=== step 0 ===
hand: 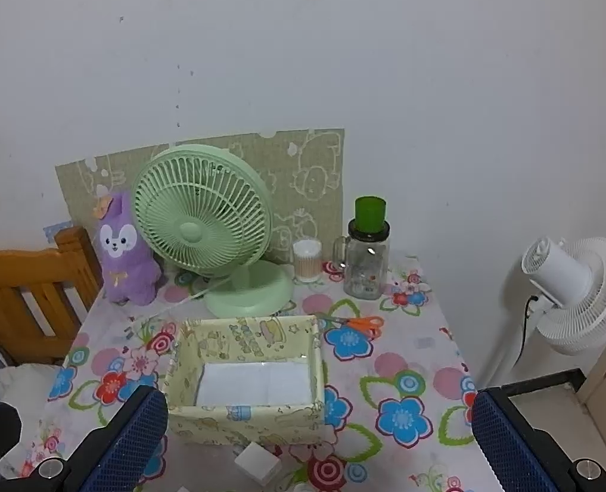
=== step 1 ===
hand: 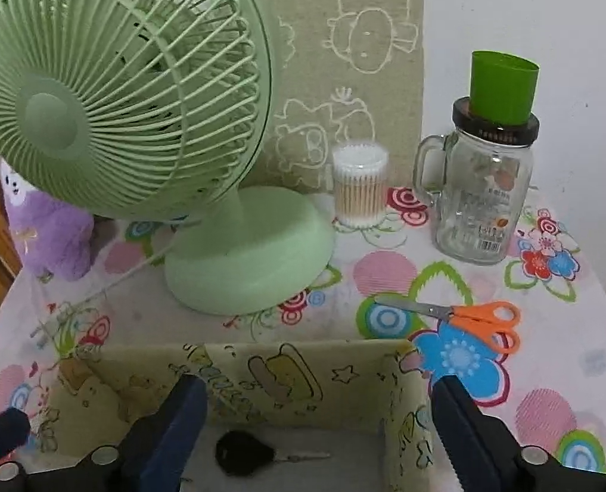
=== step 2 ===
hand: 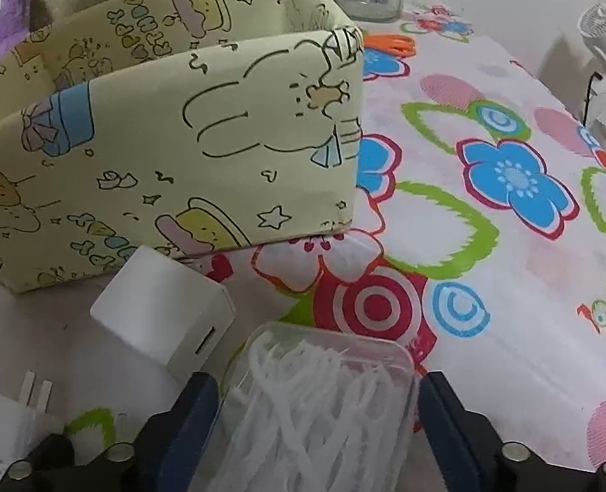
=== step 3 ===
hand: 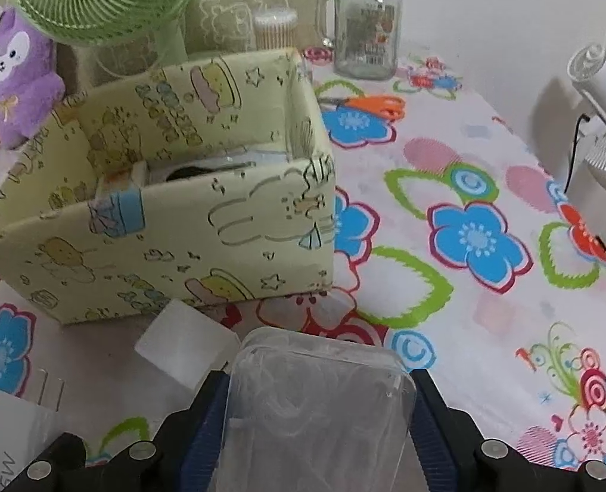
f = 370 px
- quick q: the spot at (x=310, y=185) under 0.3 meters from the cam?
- Yes.
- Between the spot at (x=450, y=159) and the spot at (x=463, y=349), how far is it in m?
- 0.183 meters.
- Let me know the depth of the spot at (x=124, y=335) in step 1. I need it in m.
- 0.309 meters.
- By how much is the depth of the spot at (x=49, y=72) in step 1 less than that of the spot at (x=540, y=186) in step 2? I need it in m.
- 0.065 meters.
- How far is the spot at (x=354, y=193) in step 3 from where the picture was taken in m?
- 0.279 meters.
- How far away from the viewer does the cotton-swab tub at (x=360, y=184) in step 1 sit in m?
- 0.341 meters.
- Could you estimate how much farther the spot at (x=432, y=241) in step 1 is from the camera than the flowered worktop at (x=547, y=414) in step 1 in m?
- 0.147 meters.
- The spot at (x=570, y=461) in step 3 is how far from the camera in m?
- 0.139 meters.
